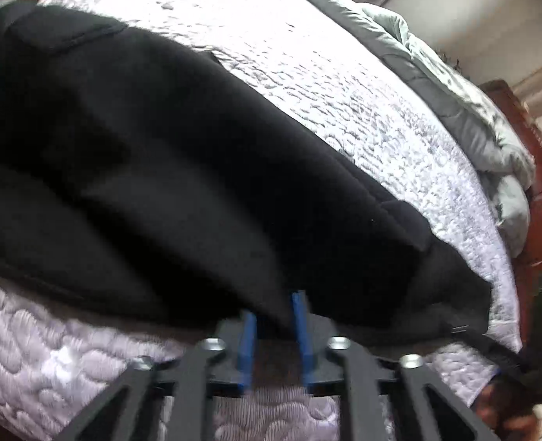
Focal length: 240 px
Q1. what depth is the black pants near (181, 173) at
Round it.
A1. Roughly 13 cm.

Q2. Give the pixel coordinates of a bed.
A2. (372, 98)

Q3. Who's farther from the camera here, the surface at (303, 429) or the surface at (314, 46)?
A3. The surface at (314, 46).

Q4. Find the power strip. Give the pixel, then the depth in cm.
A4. Not found.

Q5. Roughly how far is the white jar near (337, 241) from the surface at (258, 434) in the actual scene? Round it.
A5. Not in frame.

